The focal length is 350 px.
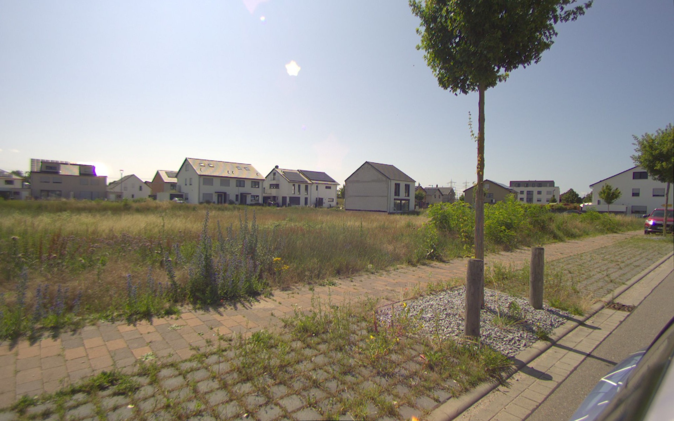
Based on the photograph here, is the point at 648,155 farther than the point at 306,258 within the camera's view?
Yes

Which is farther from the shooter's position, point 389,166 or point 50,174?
point 50,174

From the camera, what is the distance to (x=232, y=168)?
242 ft

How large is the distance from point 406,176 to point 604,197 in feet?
115

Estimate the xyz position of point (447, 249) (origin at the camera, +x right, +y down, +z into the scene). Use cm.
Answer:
(315, 114, 953)

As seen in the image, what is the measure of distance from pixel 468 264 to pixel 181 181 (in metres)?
73.6

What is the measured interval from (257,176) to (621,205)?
6606 cm

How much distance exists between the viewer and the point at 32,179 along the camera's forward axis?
76.2 m

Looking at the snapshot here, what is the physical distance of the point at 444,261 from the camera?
27.8 ft

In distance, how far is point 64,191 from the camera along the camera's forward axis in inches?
3144

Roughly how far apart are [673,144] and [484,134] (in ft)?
63.5

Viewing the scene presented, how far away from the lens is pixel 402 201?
67.1m

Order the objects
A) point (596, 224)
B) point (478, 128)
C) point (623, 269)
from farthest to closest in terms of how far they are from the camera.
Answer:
1. point (596, 224)
2. point (623, 269)
3. point (478, 128)

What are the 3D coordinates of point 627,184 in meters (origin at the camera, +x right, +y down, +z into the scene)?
(51.01, -3.74, 60.17)

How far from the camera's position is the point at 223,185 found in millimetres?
69231

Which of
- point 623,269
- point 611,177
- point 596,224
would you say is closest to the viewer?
point 623,269

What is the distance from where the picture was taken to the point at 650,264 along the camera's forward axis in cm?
926

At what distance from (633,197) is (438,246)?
69.8 metres

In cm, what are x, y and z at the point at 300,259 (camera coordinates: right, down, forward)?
(-59, 95, 654)

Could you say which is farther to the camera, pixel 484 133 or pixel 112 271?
pixel 112 271

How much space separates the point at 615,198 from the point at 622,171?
44.4ft

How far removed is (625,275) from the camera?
7.65m

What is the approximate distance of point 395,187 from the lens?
215 feet
